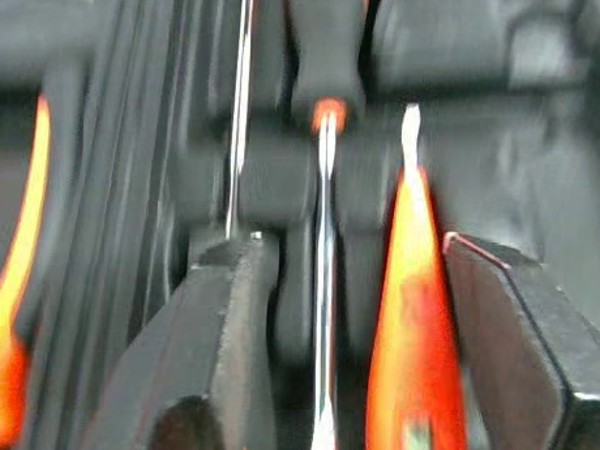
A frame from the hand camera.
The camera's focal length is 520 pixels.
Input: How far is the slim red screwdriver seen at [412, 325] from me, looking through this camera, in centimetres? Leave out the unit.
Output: 9.6
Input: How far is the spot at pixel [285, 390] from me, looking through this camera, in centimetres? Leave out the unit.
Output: 10.4
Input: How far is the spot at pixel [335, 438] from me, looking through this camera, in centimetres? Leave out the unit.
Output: 9.6
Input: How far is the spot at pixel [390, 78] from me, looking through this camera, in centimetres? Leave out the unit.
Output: 13.4
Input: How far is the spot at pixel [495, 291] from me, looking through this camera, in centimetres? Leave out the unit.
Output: 8.3
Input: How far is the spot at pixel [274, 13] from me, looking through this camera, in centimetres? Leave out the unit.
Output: 15.4
